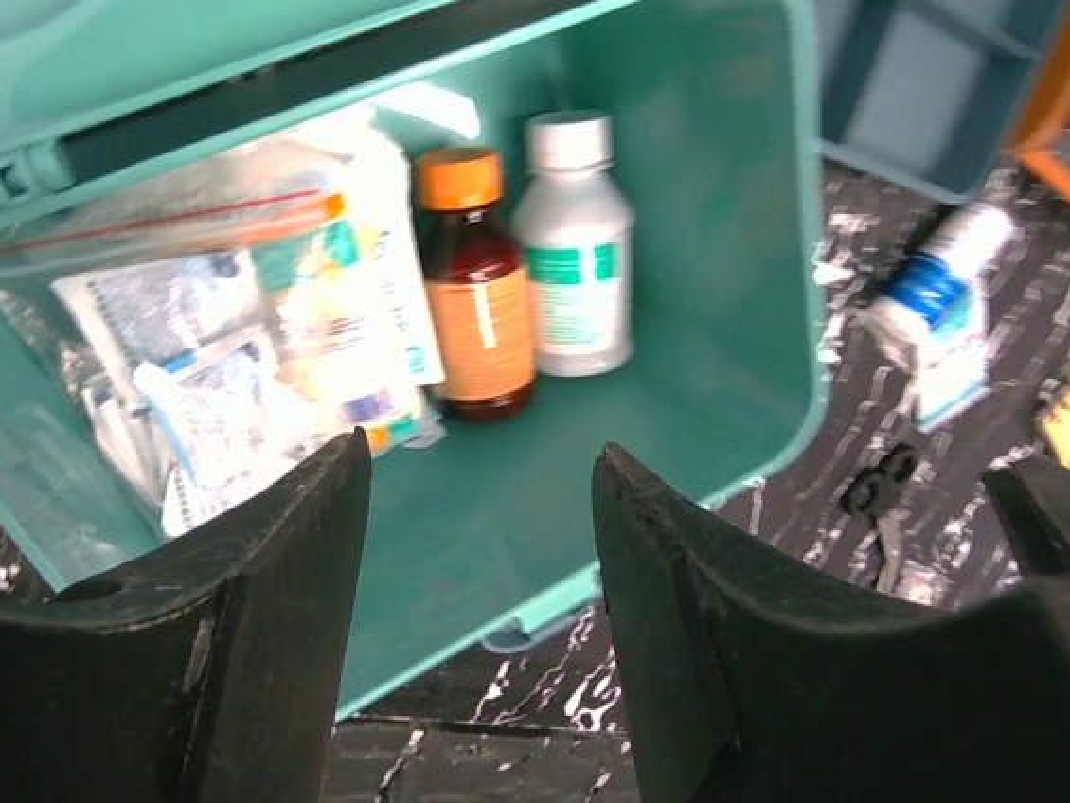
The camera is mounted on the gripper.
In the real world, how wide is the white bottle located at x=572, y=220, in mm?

about 40mm

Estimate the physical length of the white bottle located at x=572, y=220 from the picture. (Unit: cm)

about 10.1cm

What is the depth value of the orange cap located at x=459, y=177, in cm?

about 25.5cm

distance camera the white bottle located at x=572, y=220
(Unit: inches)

about 10.8in

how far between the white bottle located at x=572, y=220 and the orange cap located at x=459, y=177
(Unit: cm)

about 4.6cm

